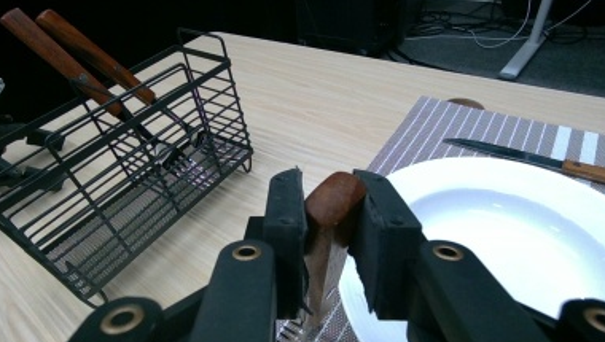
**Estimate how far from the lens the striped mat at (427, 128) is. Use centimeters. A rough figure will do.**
40

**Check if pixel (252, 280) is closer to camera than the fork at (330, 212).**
yes

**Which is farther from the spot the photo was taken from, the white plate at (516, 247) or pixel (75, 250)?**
pixel (75, 250)

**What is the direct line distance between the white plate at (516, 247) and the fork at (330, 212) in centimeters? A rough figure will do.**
25

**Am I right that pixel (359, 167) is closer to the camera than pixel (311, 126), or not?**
yes

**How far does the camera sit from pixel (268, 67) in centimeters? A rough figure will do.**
57

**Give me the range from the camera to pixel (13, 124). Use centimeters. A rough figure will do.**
43

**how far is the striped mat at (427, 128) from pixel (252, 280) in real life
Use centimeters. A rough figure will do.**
38

